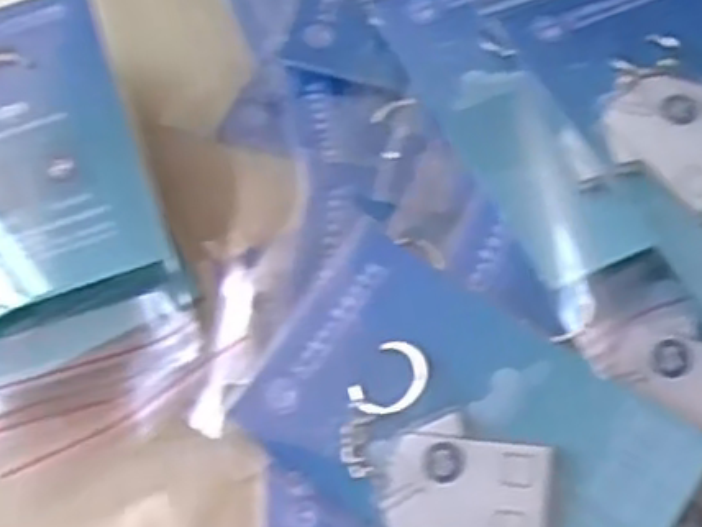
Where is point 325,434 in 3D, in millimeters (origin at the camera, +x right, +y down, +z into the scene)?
(-8, 55, 342)

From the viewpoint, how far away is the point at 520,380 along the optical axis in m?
0.339

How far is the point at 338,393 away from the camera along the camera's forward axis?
1.136 ft

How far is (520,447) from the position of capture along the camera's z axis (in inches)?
12.94

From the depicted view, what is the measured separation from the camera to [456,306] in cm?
35.3

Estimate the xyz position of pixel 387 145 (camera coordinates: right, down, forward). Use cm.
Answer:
(1.4, -4.3, 38.9)

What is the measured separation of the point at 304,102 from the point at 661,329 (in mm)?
163

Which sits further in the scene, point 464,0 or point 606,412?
point 464,0

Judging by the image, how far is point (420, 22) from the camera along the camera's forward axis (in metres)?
0.396

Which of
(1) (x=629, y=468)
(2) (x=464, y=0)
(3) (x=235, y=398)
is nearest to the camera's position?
(1) (x=629, y=468)

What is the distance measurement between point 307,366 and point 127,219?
0.083m

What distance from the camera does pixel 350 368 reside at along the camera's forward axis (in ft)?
1.145

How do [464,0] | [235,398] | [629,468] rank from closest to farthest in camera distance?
[629,468]
[235,398]
[464,0]

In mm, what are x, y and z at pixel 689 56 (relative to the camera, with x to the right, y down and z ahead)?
(119, -73, 372)

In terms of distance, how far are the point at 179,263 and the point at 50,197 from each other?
0.178ft

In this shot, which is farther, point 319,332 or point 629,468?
point 319,332

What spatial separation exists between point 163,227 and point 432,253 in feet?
0.309

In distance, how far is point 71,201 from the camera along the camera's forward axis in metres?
0.378

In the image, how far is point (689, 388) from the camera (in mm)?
335

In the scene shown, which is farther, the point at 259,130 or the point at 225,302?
the point at 259,130

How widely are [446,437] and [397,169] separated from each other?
0.329 feet

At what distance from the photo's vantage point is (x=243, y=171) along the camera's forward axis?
40.1cm

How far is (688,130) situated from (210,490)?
19.7 cm
